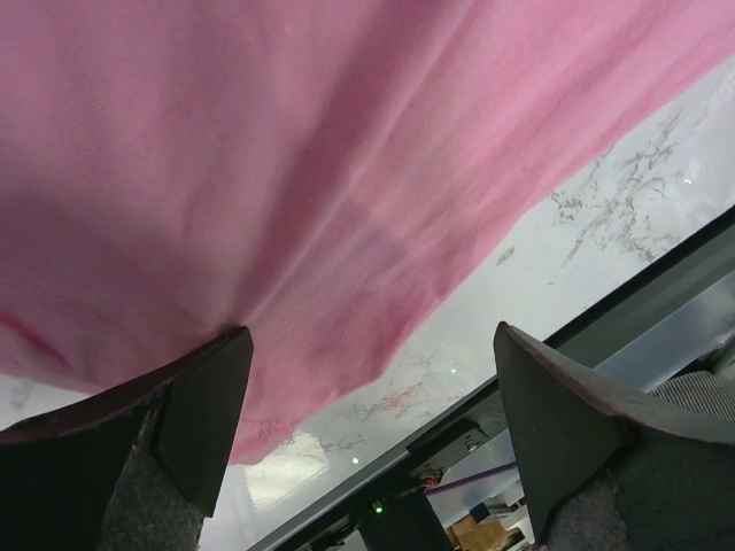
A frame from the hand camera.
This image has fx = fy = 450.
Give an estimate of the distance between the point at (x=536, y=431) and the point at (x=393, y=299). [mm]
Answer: Roughly 82 millimeters in a straight line.
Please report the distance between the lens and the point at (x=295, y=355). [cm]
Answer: Its depth is about 17.4 centimeters.
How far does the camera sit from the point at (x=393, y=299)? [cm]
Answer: About 17.9 centimeters from the camera.
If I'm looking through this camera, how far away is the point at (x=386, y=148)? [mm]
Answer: About 123 millimeters from the camera.
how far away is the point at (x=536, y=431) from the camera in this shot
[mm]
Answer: The point at (x=536, y=431) sits about 109 millimeters away.
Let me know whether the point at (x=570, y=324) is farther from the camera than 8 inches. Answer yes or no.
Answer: yes
